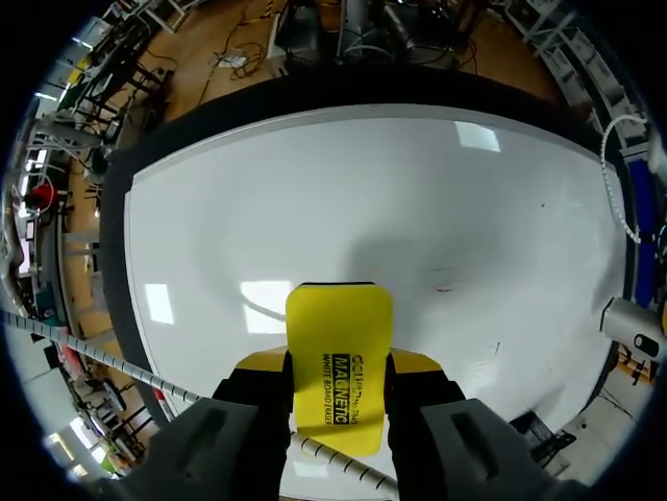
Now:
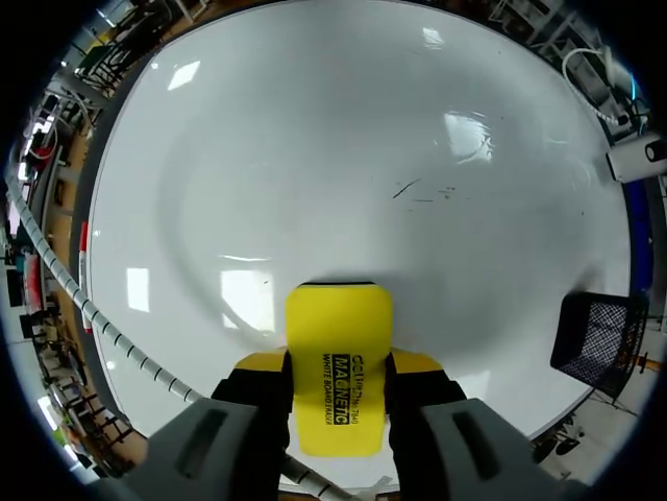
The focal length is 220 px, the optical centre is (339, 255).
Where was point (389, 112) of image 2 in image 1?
hidden
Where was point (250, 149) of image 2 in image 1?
hidden
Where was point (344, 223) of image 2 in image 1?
hidden
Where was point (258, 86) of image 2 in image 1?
hidden
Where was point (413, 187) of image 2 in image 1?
hidden
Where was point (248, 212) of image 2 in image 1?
hidden
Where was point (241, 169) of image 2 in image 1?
hidden
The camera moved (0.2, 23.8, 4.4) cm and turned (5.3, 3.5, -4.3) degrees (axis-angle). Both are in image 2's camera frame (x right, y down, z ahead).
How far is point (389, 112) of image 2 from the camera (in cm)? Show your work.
Match in image 1: hidden, so can't triangulate
Depth by eye ≈ 12.6 cm
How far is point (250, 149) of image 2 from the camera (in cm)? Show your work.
Match in image 1: hidden, so can't triangulate
Depth by eye ≈ 12.6 cm
